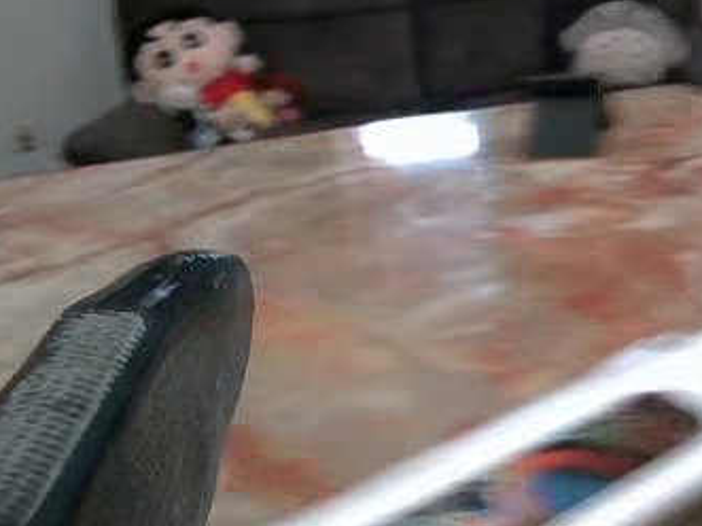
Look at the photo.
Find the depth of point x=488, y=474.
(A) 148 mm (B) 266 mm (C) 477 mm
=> (B) 266 mm
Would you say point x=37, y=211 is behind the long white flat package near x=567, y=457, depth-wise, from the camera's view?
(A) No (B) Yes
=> (B) Yes
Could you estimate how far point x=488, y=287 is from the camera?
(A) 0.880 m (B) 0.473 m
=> (B) 0.473 m
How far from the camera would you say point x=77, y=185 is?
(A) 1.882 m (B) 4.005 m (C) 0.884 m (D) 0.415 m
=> (C) 0.884 m
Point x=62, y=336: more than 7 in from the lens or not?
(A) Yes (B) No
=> (B) No
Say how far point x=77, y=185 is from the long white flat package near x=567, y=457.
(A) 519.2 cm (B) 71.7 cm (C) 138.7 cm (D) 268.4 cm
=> (B) 71.7 cm
